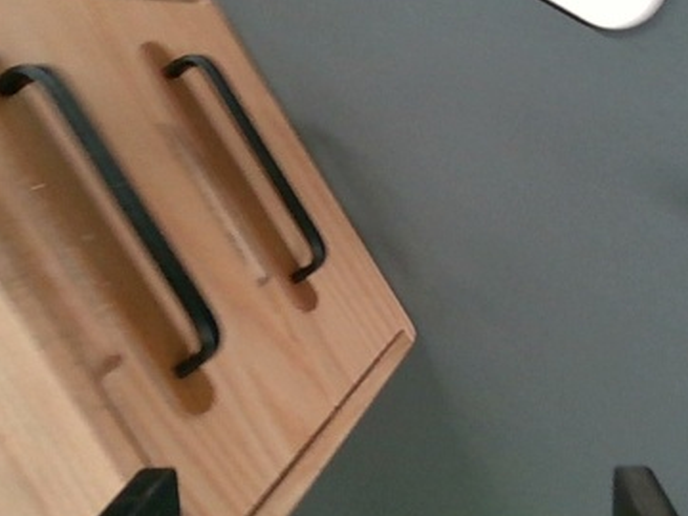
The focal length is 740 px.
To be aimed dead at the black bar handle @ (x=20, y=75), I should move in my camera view up.
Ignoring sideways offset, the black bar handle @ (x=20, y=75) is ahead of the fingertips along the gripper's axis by 20 centimetres.
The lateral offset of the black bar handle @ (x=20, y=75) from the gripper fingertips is 19 centimetres to the left.
